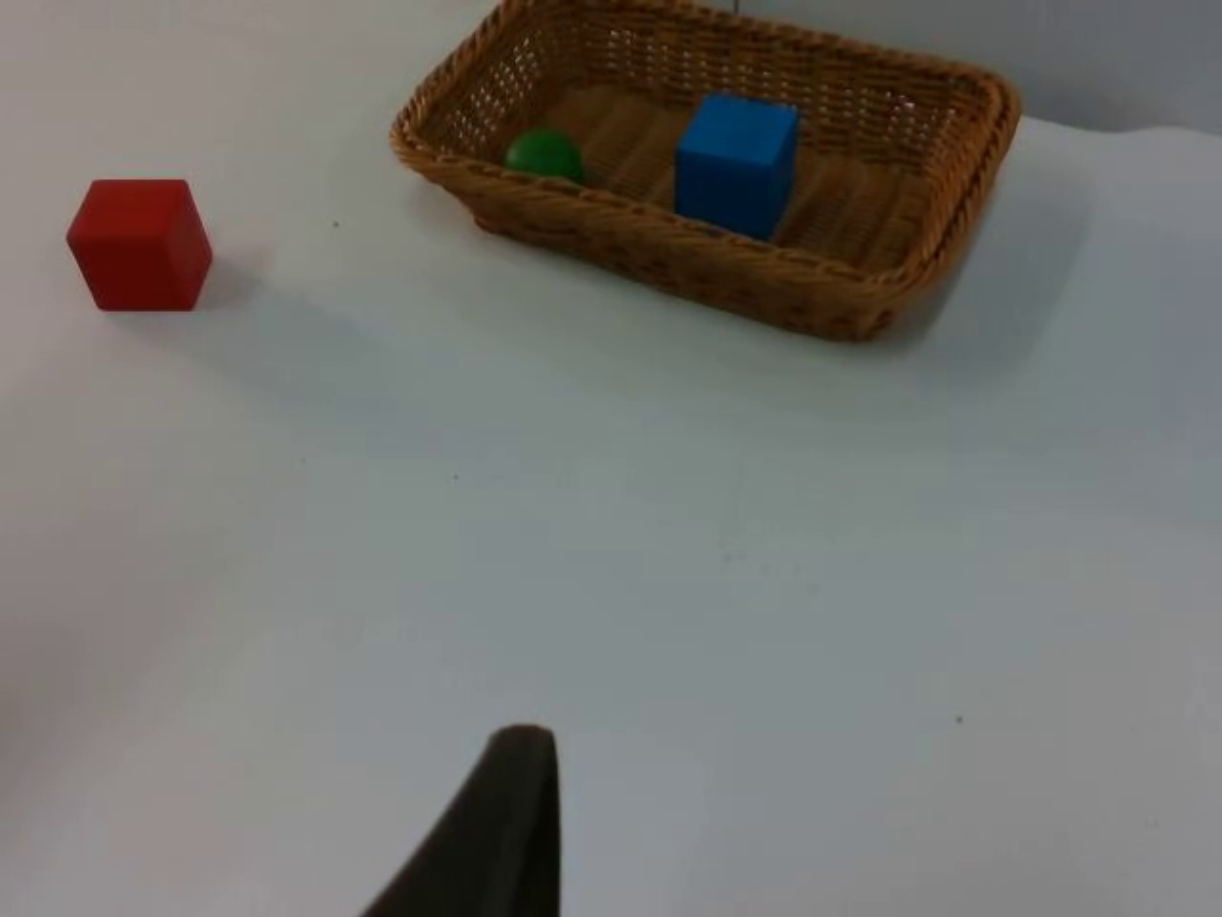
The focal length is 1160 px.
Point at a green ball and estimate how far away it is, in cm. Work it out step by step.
Pixel: (545, 153)
Opposite edges: (511, 145), (580, 159)
Size in pixels = sqrt((580 - 511)^2 + (159 - 145)^2) = 70 px
True size: about 3.6 cm
Distance = focal length * true size / size in pixels = 1160 * 3.6 / 70 = 59.7 cm
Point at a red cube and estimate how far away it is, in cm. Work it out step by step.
Pixel: (138, 239)
Opposite edges: (69, 245), (209, 245)
Size in pixels = 209 - 69 = 140 px
True size: about 6.8 cm
Distance = focal length * true size / size in pixels = 1160 * 6.8 / 140 = 56.3 cm
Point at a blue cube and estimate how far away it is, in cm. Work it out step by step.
Pixel: (736, 151)
Opposite edges: (677, 155), (792, 176)
Size in pixels = sqrt((792 - 677)^2 + (176 - 155)^2) = 117 px
True size: about 6.0 cm
Distance = focal length * true size / size in pixels = 1160 * 6.0 / 117 = 59.5 cm
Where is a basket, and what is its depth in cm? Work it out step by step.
Pixel: (905, 132)
Opposite edges: (416, 91), (974, 220)
Size in pixels = sqrt((974 - 416)^2 + (220 - 91)^2) = 573 px
True size: about 29.5 cm
Distance = focal length * true size / size in pixels = 1160 * 29.5 / 573 = 59.7 cm
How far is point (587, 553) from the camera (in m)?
0.493
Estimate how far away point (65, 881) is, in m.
0.405
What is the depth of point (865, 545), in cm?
49.3
